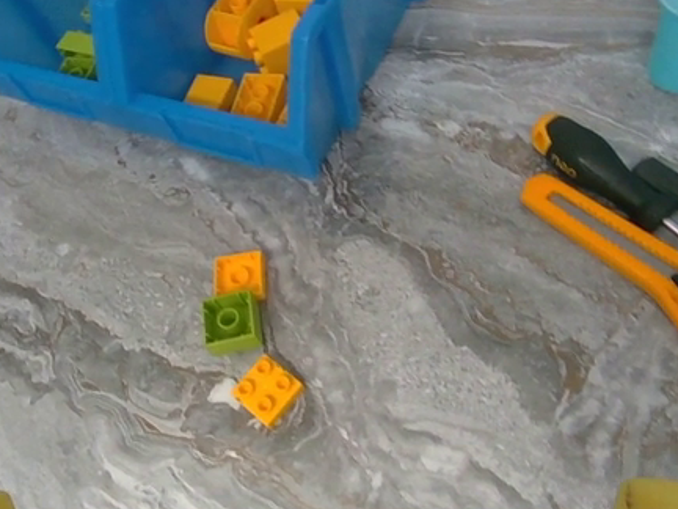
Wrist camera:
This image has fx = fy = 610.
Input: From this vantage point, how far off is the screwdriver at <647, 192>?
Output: approximately 14.2 inches
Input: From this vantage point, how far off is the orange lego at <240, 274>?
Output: approximately 15.5 inches
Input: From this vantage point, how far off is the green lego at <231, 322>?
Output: approximately 14.8 inches
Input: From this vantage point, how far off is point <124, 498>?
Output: approximately 13.6 inches
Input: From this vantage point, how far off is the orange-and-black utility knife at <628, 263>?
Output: approximately 13.8 inches
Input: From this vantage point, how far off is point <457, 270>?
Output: approximately 15.0 inches
